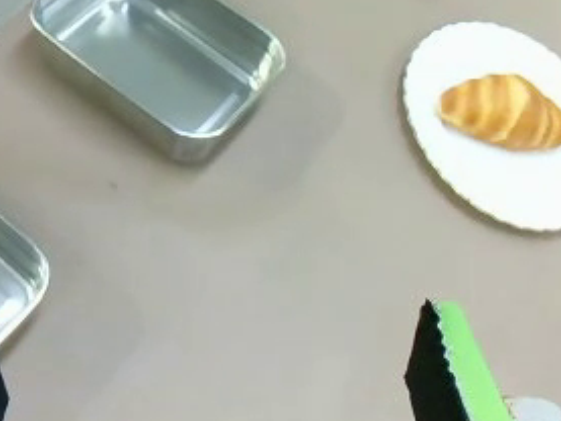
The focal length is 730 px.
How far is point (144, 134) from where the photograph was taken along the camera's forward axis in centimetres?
54.3

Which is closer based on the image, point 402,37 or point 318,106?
point 318,106

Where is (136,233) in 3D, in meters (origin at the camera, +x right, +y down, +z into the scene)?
(-0.104, 0.018, 0.528)

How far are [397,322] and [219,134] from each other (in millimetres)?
196

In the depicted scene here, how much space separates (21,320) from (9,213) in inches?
3.95

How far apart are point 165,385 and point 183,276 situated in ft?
0.269

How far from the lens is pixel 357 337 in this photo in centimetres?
54.1

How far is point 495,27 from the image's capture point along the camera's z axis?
70.8 centimetres

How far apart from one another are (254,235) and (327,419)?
148 mm

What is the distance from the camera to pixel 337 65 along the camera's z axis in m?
0.651

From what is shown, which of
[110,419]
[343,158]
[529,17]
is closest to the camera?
[110,419]

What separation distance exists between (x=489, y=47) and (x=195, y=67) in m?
0.299

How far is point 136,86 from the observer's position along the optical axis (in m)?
0.579

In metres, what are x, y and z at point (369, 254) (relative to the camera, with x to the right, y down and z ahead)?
(0.070, 0.034, 0.574)

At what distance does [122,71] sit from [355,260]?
0.789 feet

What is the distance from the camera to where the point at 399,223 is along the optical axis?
59.4 centimetres

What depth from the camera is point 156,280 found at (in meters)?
0.517

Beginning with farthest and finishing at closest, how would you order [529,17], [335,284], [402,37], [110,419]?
[529,17] → [402,37] → [335,284] → [110,419]

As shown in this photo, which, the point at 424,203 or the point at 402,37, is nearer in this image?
the point at 424,203

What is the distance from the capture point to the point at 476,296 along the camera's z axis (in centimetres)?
58.3

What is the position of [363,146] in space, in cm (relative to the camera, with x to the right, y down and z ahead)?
(7.1, -5.3, 61.9)

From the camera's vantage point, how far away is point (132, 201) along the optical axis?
0.538 meters

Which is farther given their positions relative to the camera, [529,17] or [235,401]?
[529,17]
